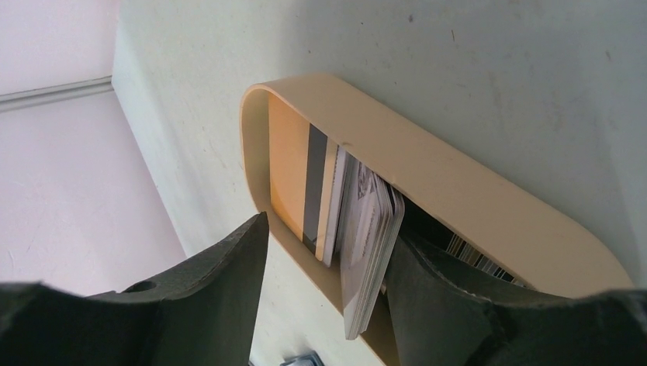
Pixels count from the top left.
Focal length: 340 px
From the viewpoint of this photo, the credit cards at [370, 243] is 0.123 m away.
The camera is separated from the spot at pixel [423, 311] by 0.086 m.
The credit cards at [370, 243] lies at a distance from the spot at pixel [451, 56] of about 0.076 m.
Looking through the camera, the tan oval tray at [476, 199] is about 0.107 m away.
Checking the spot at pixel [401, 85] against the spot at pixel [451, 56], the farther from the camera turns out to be the spot at pixel [401, 85].
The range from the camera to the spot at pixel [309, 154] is 0.158 m.
